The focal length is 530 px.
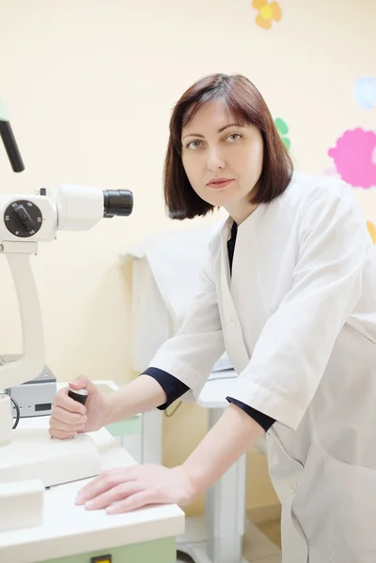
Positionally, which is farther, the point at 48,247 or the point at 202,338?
the point at 48,247

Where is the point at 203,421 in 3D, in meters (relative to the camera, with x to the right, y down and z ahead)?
(0.06, 0.55, 2.09)

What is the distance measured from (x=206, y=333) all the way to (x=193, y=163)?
35cm

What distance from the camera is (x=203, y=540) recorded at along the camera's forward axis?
1.94m

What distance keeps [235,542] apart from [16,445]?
122 centimetres

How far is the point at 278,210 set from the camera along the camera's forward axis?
0.95m

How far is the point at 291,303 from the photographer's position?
0.80 m

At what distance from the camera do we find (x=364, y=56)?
7.47 ft

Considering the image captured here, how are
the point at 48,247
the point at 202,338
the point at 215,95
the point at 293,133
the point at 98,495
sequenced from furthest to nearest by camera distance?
1. the point at 293,133
2. the point at 48,247
3. the point at 202,338
4. the point at 215,95
5. the point at 98,495

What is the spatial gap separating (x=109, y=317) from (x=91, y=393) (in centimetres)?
98

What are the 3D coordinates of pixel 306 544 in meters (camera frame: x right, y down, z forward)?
(0.23, 0.50, 1.00)

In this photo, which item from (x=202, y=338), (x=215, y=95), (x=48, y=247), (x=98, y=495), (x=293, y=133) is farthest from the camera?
(x=293, y=133)

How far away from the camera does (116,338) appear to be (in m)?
1.91

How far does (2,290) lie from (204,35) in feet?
3.87

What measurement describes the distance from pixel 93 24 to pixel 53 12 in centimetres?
14

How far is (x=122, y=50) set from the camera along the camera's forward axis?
1.85 metres

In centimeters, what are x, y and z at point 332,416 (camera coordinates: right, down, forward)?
(26, 24, 95)

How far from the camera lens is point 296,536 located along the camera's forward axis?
1.03 m

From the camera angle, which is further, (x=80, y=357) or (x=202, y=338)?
(x=80, y=357)

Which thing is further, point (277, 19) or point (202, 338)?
point (277, 19)

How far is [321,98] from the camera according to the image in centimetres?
219

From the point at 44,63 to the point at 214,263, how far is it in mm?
1085

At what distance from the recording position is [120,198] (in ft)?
2.66
